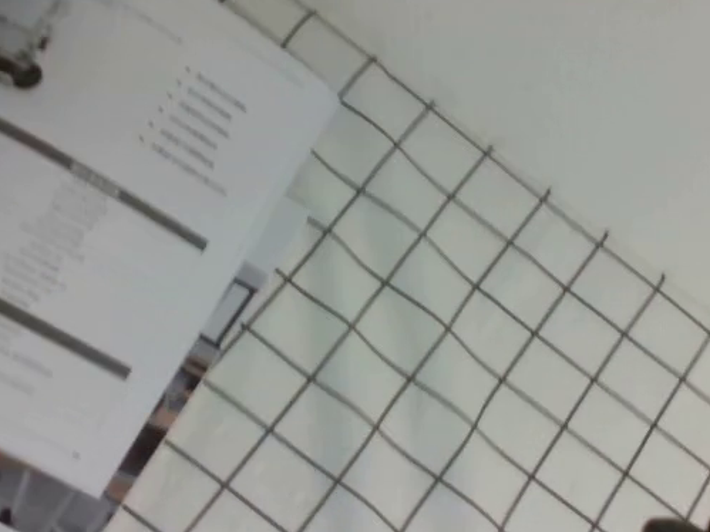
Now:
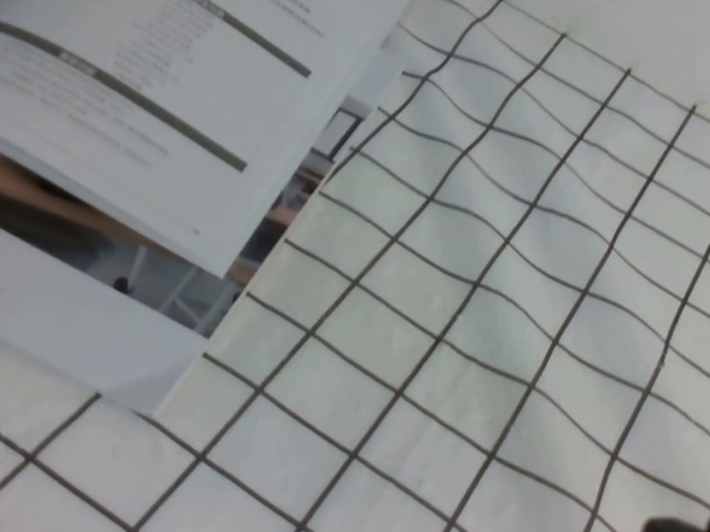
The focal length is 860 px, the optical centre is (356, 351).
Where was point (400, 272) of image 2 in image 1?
[269, 468]
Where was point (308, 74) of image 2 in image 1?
[204, 246]
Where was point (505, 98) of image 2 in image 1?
[409, 248]
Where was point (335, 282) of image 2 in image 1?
[206, 486]
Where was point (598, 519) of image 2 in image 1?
out of view
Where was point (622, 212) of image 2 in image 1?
[497, 378]
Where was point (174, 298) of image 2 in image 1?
[52, 524]
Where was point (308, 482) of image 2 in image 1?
out of view
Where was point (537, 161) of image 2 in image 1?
[422, 330]
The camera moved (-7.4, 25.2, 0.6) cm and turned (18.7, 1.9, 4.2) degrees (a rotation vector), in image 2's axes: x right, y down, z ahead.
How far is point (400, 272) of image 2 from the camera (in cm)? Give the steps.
Same point in image 1: (269, 468)
Lens distortion: small
Corrected for the turn = (269, 468) rotated by (-18.7, -1.9, -4.2) degrees = (250, 788)
Disparity in y = 788 - 272 = 516 px
Pixels from centre = 788 - 351 = 437 px
Depth = (focal length × move down - pixels from centre × move ahead) / disparity = (860 × 25.2 - 437 × 0.6) / 516 = (21672 - 262.2) / 516 = 21409.8 / 516 = 41.5 cm
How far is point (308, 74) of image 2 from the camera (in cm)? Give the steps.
Same point in image 1: (204, 246)
Lens distortion: small
Corrected for the turn = (204, 246) rotated by (-18.7, -1.9, -4.2) degrees = (175, 543)
Disparity in y = 543 - 74 = 469 px
Pixels from centre = 543 - 351 = 192 px
Depth = (focal length × move down - pixels from centre × move ahead) / disparity = (860 × 25.2 - 192 × 0.6) / 469 = (21672 - 115.2) / 469 = 21556.8 / 469 = 46.0 cm
